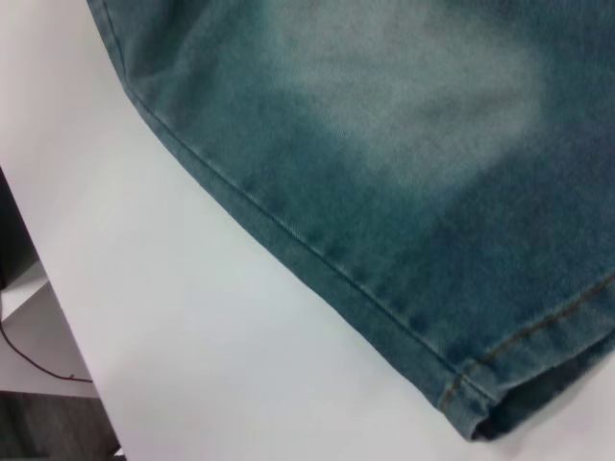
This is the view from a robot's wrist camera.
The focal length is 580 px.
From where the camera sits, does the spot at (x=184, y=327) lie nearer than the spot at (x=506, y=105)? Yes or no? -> no
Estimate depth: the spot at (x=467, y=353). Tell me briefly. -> Roughly 24.3 centimeters.
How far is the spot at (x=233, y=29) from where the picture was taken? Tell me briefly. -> Approximately 36.7 centimeters.
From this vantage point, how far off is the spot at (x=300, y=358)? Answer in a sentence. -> It's about 28.0 centimeters away.
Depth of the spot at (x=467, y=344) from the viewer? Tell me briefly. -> Roughly 24.5 centimeters.
